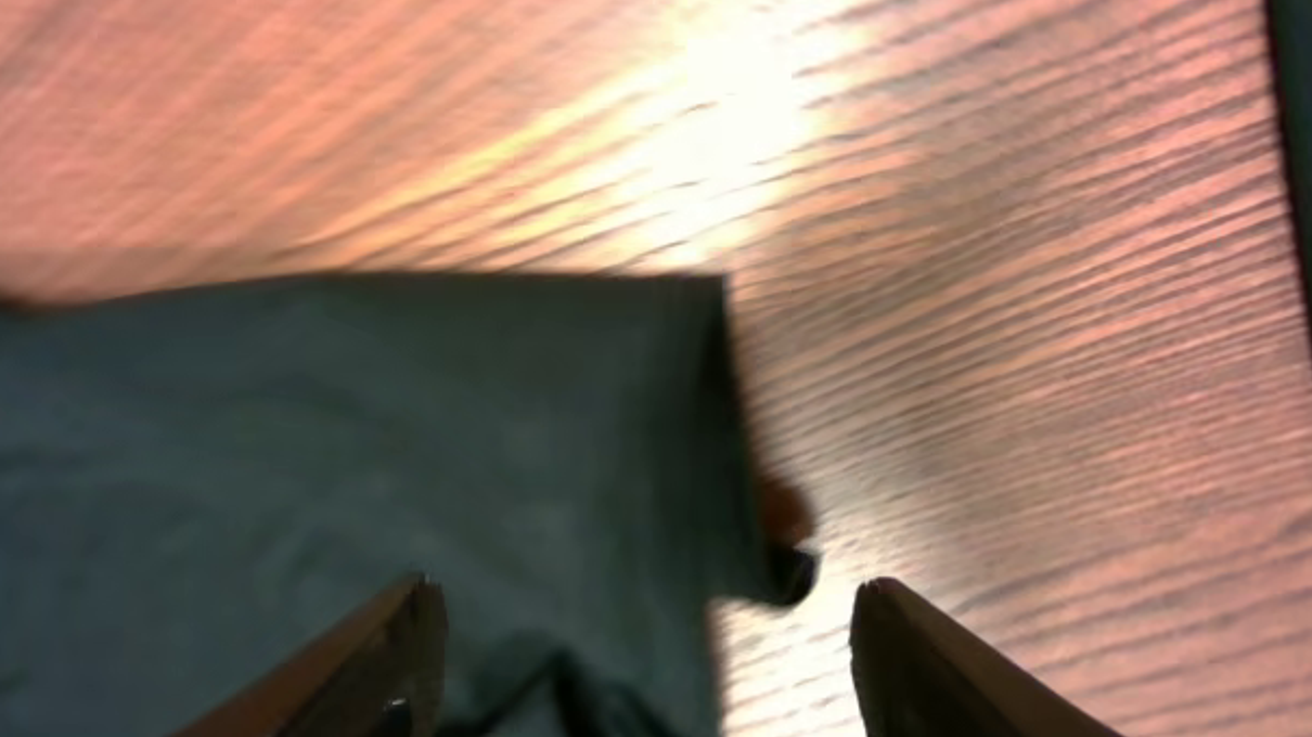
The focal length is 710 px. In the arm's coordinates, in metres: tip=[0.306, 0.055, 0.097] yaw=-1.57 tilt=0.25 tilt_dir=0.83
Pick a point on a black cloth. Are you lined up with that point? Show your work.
Black cloth: at (250, 445)
Going straight down, the gripper lands at: (720, 386)
Error right in the image ≈ -0.157 m
Error up in the image ≈ -0.031 m
Image right, in the arm's axes = (cos(yaw), sin(yaw)) = (cos(-1.57), sin(-1.57)) = (0.001, -1.000)
Image up, in the arm's axes = (-sin(yaw), cos(yaw)) = (1.000, 0.001)
Move = error right × image right + error up × image up = -0.157 × (0.001, -1.000) + (-0.031) × (1.000, 0.001) = (-0.031, 0.157) m
Target = tip + move = (0.306, 0.055) + (-0.031, 0.157) = (0.275, 0.212) m
Distance to move = √((-0.031)² + 0.157²) = 0.160 m
Lined up (within 0.02 m)? 0.160 ≥ 0.02, so no
